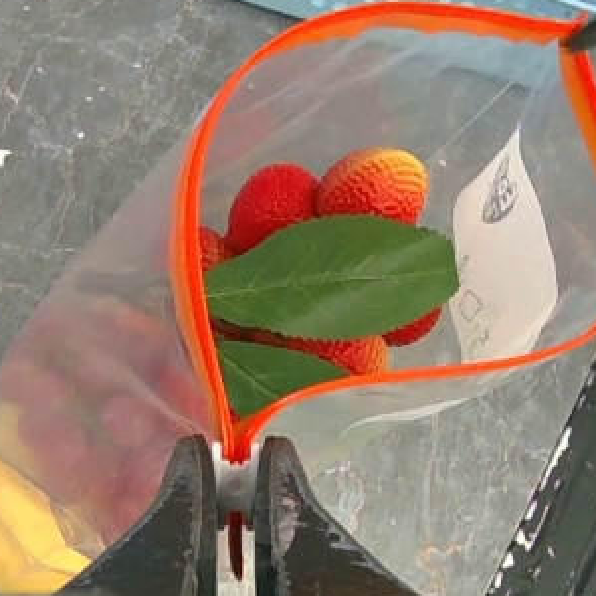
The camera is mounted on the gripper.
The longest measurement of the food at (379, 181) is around 33 mm.
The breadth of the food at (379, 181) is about 20 mm.
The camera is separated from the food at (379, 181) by 243 mm.
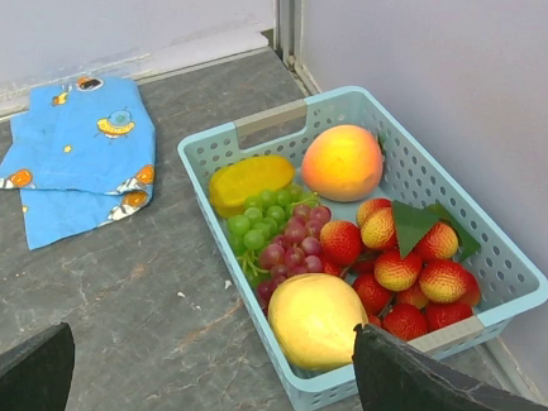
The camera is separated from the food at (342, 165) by 484 mm.
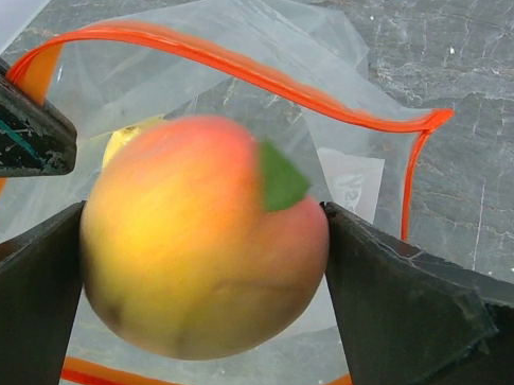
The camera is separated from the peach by 108 mm.
